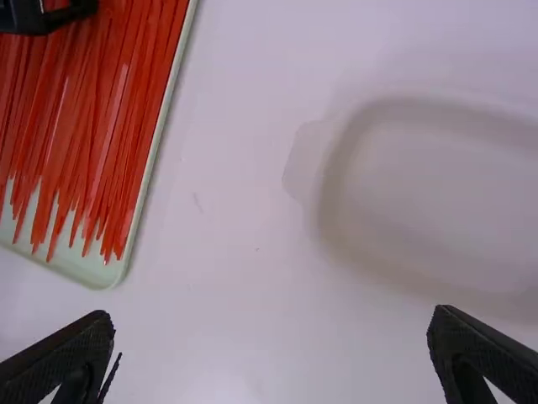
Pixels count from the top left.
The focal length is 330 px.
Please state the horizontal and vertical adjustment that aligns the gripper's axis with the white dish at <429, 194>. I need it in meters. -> Move 0.124 m to the right and 0.032 m down.
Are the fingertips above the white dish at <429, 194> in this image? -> No.
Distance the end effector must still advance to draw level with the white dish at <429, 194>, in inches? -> Close to 6.6 in.
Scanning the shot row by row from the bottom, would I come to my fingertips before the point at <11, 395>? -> No.
